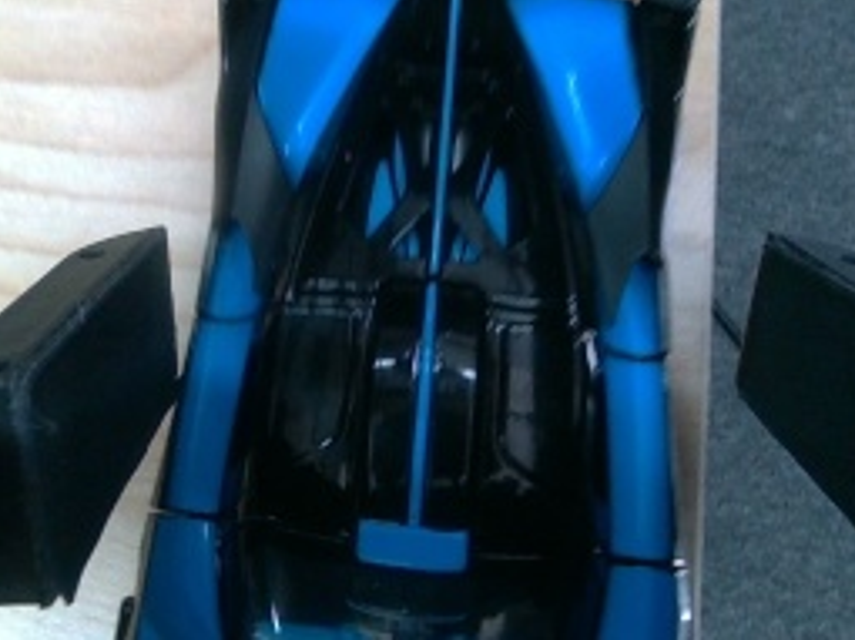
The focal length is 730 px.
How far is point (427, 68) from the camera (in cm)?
8.7
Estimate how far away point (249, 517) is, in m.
0.080
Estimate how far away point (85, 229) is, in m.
0.127
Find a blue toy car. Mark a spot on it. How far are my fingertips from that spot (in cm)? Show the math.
Where the fingertips would meet: at (442, 279), depth ≈ 11.2 cm
Blue toy car: at (417, 480), depth ≈ 7.7 cm
Forward = object depth - fingertip depth = 7.7 - 11.2 = -3.5 cm
Right of the fingertips ≈ -0.5 cm
Down from the fingertips ≈ 1.9 cm
Total distance = sqrt(forward^2 + right^2 + down^2) = sqrt((-3.5)^2 + (-0.5)^2 + 1.9^2) = 4.0 cm
